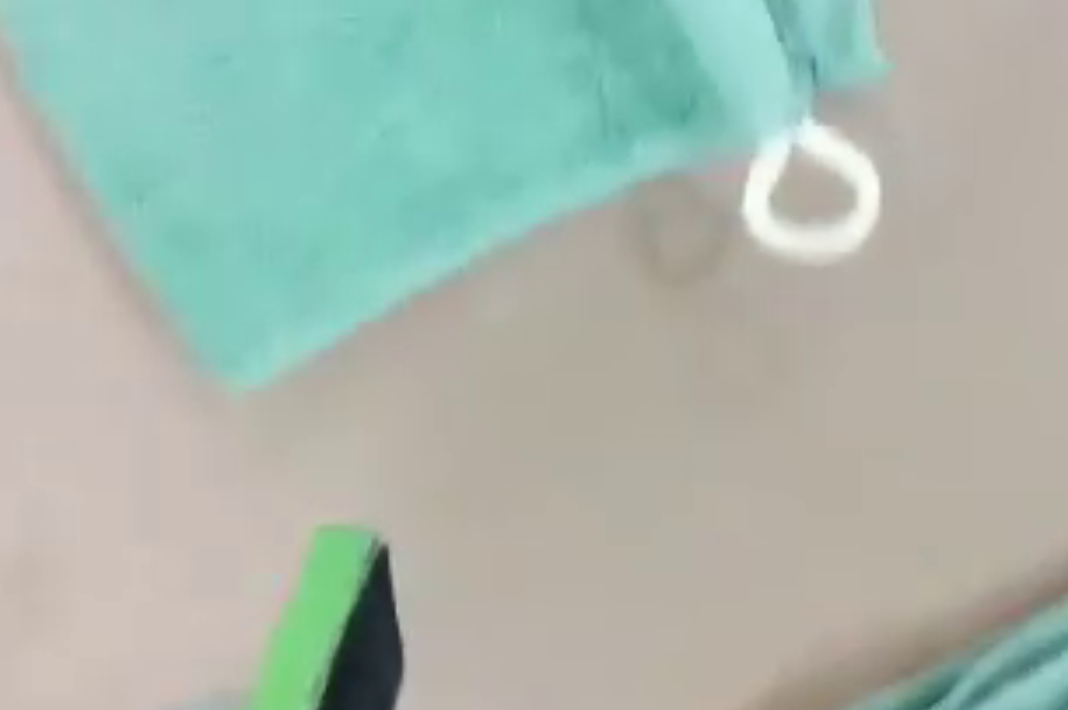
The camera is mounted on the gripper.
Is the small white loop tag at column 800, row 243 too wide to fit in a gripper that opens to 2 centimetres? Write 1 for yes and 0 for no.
1
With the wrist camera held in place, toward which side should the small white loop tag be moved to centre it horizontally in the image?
left
